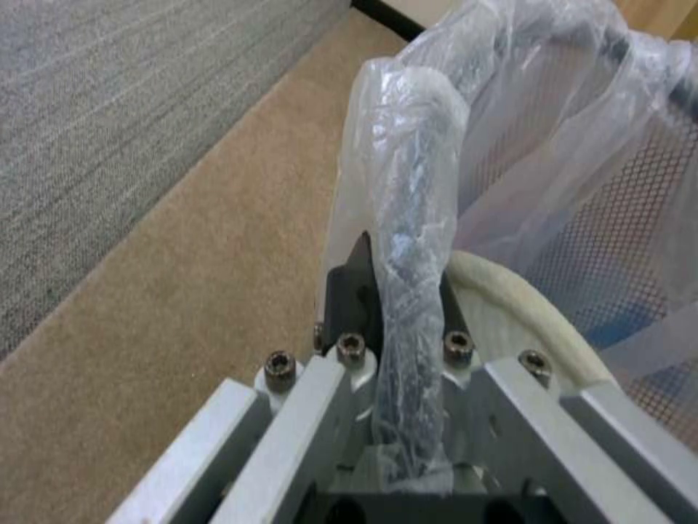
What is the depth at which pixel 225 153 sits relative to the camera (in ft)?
1.899

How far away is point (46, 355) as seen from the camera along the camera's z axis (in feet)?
1.159

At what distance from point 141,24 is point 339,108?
15.86 inches

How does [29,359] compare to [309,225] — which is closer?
[29,359]

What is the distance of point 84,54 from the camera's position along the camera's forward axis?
0.588m

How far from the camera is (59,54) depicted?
0.569 meters

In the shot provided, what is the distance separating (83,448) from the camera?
0.326 m

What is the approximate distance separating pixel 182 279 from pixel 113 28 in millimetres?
460

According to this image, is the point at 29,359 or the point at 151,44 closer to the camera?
the point at 29,359

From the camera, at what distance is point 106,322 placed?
1.273 ft

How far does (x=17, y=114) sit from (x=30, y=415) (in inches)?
13.65

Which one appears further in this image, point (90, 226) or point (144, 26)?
point (144, 26)

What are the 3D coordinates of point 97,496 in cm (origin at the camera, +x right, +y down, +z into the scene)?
(-22.4, 15.5, 31.2)

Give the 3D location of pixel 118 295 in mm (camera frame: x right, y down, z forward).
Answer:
(-266, 26, 407)

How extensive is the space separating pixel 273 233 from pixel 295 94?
30.9 cm

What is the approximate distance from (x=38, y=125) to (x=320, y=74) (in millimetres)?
517

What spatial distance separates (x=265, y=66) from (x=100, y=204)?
412mm

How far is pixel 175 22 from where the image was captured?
0.724m

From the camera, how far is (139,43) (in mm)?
651

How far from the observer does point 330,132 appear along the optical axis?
0.705 metres

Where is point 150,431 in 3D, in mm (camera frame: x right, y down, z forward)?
(-197, 125, 350)
